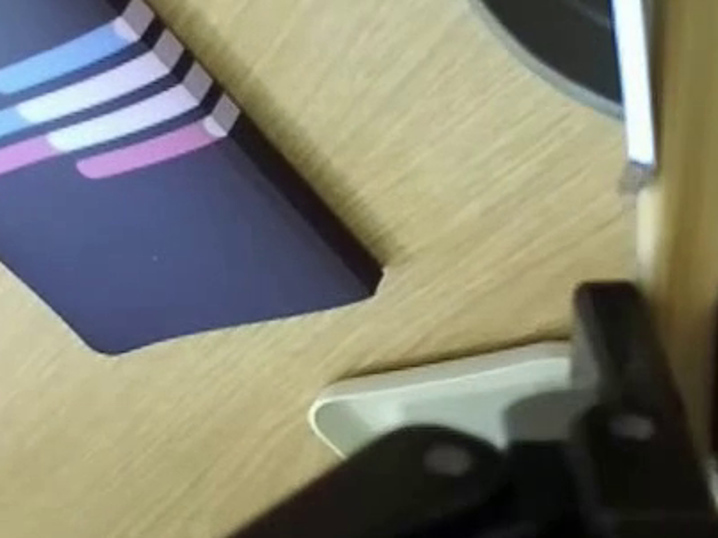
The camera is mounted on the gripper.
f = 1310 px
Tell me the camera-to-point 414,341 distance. 48.7 centimeters
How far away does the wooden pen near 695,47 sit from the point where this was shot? 14.9 centimeters
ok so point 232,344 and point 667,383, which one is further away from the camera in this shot point 232,344
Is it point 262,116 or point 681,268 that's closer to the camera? point 681,268
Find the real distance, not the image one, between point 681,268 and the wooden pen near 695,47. 2.7 centimeters
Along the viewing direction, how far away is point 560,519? 12.1 centimeters
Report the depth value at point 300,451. 57.8 centimeters
